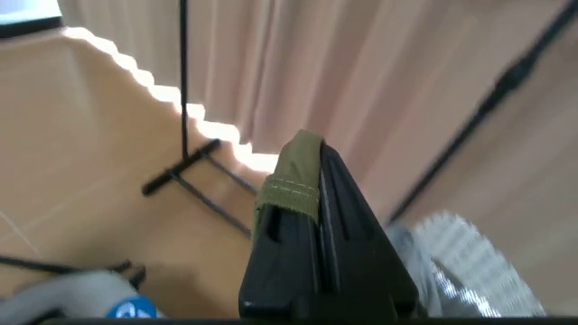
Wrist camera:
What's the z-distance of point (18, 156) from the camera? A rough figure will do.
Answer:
~1056mm
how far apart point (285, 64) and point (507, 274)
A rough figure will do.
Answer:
~833mm
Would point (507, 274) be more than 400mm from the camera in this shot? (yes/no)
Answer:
Yes
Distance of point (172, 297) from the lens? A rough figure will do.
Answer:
~852mm
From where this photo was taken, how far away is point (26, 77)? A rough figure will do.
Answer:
~1333mm
